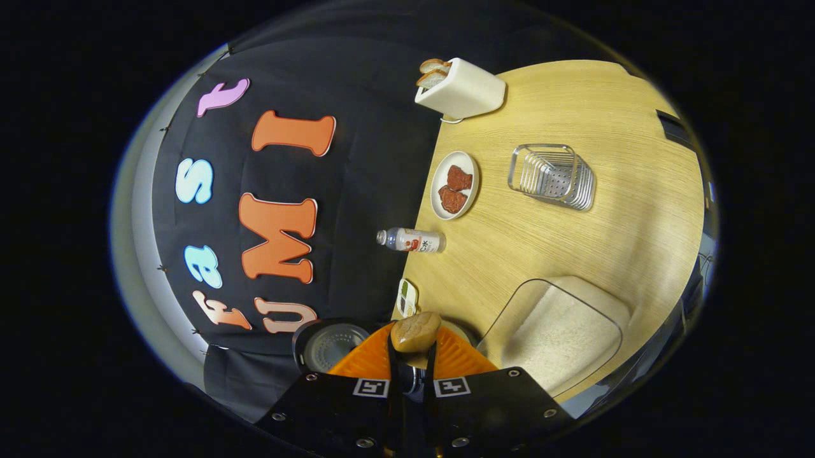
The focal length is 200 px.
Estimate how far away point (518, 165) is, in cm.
32.3
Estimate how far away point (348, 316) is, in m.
0.897
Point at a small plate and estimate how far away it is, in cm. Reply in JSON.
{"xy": [453, 186], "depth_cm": 52.5}
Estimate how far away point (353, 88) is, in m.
0.518
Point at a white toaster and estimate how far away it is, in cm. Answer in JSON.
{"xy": [461, 92], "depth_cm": 32.8}
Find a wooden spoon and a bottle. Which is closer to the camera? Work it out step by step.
Wooden spoon: at (415, 332), depth ~ 10.6 cm
Bottle: at (412, 240), depth ~ 52.0 cm
Compare the depths: 10.6 < 52.0
Answer: wooden spoon
